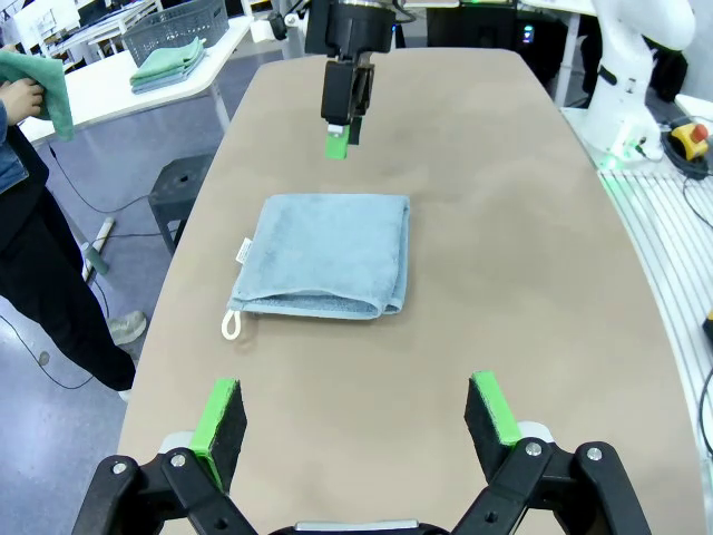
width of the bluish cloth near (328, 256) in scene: 18.7cm
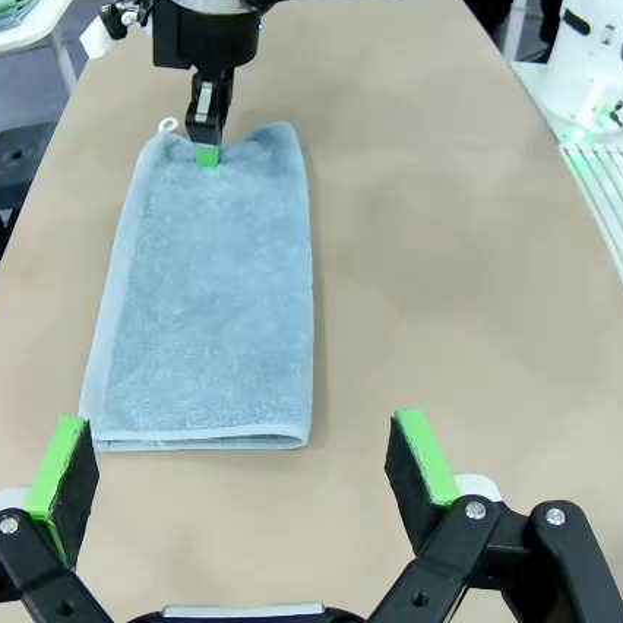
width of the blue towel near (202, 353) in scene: 17.9cm
